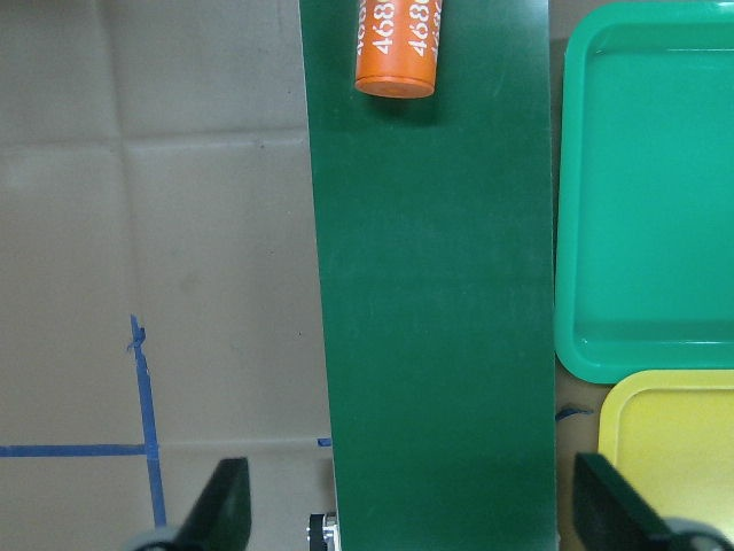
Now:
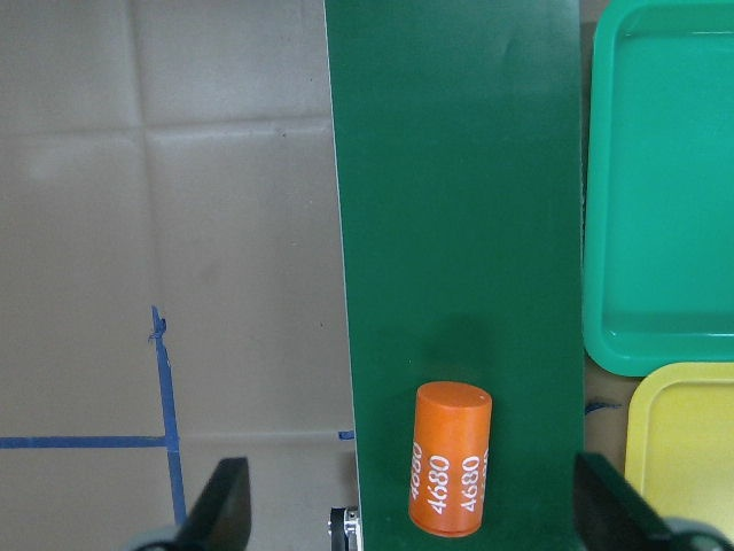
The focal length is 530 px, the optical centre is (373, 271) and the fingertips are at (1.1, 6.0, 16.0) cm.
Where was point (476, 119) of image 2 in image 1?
[449, 131]
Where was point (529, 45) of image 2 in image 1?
[499, 61]
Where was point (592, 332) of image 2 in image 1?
[564, 340]
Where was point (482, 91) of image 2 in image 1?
[454, 104]
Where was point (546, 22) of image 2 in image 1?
[516, 40]
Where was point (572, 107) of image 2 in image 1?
[543, 123]
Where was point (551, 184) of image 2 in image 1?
[522, 195]
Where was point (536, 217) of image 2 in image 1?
[507, 228]
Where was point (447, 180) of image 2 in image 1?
[421, 189]
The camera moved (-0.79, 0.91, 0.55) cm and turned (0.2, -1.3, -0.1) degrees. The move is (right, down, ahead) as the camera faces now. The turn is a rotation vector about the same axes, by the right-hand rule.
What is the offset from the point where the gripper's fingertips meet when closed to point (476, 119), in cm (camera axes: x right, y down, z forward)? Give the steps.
Match in image 1: (449, 131)
Lens distortion: small
Corrected for the turn = (449, 131) rotated by (-0.2, 1.3, 0.1) degrees = (461, 133)
Parallax in x = 461 - 476 = -15 px
Pixels from centre = 461 - 373 = 88 px
Depth = (focal length * move right - pixels from centre * move ahead) / parallax = (530 * (-0.79) - 88 * 0.55) / (-15) = (-418.7 - 48.4) / (-15) = -467.1 / (-15) = 31.1 cm
Right of the camera = (x - centre x) * depth / focal length = (476 - 373) * 31.1 / 530 = 6.0 cm
Down from the camera = (y - centre y) * depth / focal length = (119 - 271) * 31.1 / 530 = -8.9 cm
Offset = (right, down, depth) - fingertips = (6.0, -8.9, 31.1) - (1.1, 6.0, 16.0) = (4.9, -14.9, 15.1) cm
Between the fingers? no
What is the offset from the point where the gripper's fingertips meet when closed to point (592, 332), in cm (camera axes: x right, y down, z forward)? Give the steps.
Match in image 1: (564, 340)
Lens distortion: small
Corrected for the turn = (564, 340) rotated by (-0.2, 1.3, 0.1) degrees = (578, 343)
Parallax in x = 578 - 592 = -14 px
Pixels from centre = 578 - 373 = 205 px
Depth = (focal length * move right - pixels from centre * move ahead) / parallax = (530 * (-0.79) - 205 * 0.55) / (-14) = (-418.7 - 112.75) / (-14) = -531.45 / (-14) = 38.0 cm
Right of the camera = (x - centre x) * depth / focal length = (592 - 373) * 38.0 / 530 = 15.7 cm
Down from the camera = (y - centre y) * depth / focal length = (332 - 271) * 38.0 / 530 = 4.4 cm
Offset = (right, down, depth) - fingertips = (15.7, 4.4, 38.0) - (1.1, 6.0, 16.0) = (14.6, -1.6, 22.0) cm
Between the fingers? no
